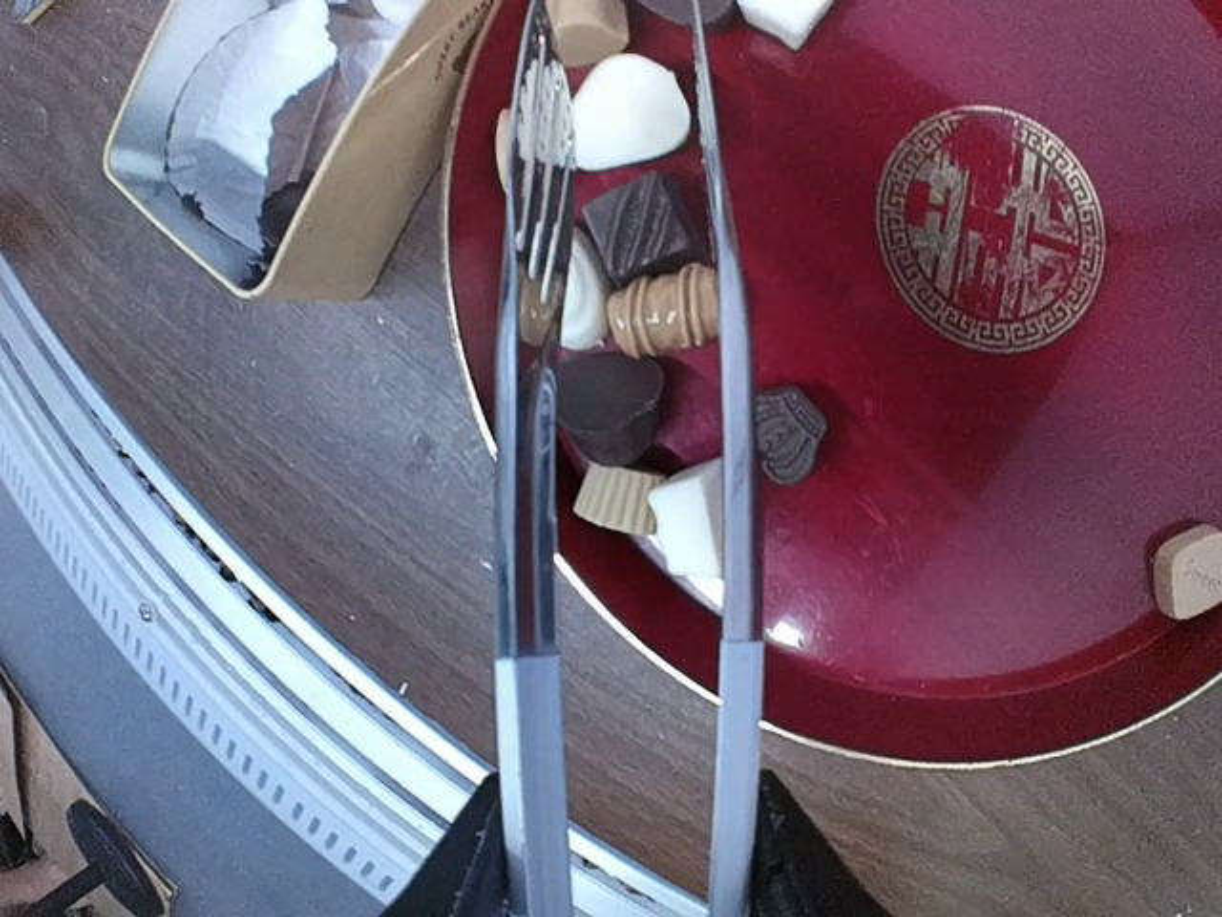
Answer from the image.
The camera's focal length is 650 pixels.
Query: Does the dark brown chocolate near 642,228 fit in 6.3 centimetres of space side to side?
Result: Yes
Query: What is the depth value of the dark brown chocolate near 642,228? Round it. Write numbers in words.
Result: Sixteen centimetres
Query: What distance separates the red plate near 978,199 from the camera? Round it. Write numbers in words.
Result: Fifteen centimetres
